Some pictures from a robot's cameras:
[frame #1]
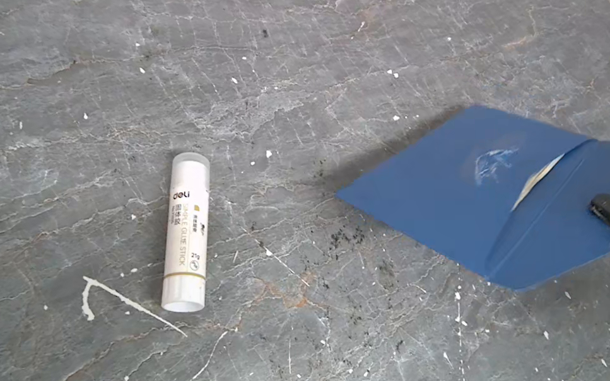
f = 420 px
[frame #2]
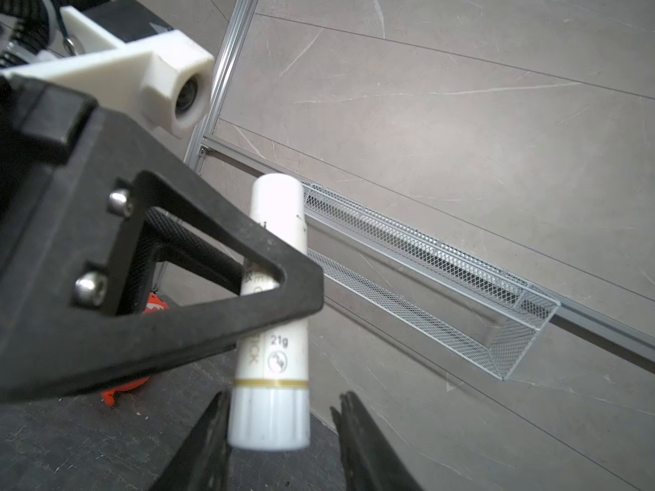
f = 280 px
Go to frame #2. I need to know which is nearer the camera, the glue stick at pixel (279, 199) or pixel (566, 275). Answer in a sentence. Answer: That would be the glue stick at pixel (279, 199).
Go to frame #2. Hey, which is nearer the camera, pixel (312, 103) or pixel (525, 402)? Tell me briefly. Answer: Closer: pixel (525, 402)
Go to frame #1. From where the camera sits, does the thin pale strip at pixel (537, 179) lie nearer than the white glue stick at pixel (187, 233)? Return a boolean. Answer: False
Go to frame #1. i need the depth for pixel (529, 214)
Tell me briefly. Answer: About 278 mm.
